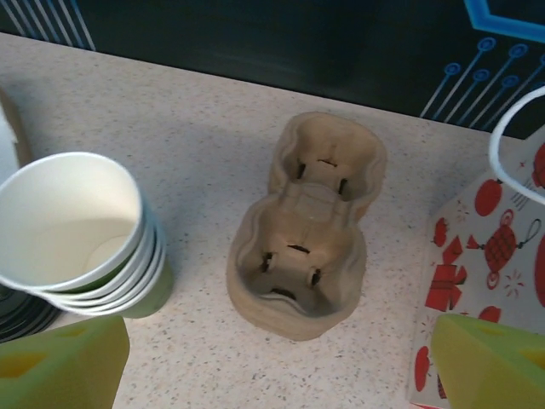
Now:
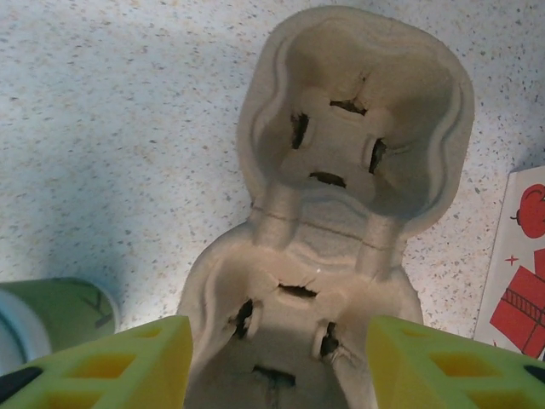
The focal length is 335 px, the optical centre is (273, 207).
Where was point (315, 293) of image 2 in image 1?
[308, 251]
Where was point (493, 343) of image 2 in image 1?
[427, 316]
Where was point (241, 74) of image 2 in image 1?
[265, 154]
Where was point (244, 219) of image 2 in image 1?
hidden
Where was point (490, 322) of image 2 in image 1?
[425, 305]
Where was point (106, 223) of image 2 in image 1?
[173, 228]
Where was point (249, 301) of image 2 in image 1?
[270, 252]
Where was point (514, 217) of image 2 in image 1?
[432, 241]
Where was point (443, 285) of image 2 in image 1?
[392, 284]
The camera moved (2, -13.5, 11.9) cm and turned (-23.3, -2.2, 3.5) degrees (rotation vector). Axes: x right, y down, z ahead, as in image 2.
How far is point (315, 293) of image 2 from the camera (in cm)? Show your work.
Same point in image 1: (308, 251)
Lens distortion: small
With the camera's turn undone = (308, 251) rotated by (23.3, 2.2, -3.5) degrees = (321, 109)
Parallax in y = 109 - 293 = -184 px
Pixels from centre = 109 - 207 = -98 px
Depth = (focal length × move down - pixels from centre × move ahead) / parallax = (335 × (-13.5) - (-98) × 11.9) / (-184) = (-4522.5 - (-1166.2)) / (-184) = -3356.3 / (-184) = 18.2 cm
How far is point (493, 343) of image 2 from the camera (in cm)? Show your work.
Same point in image 1: (427, 316)
Lens distortion: small
With the camera's turn undone = (427, 316) rotated by (23.3, 2.2, -3.5) degrees = (438, 167)
Parallax in y = 167 - 343 = -176 px
Pixels from centre = 167 - 207 = -40 px
Depth = (focal length × move down - pixels from centre × move ahead) / parallax = (335 × (-13.5) - (-40) × 11.9) / (-176) = (-4522.5 - (-476)) / (-176) = -4046.5 / (-176) = 23.0 cm
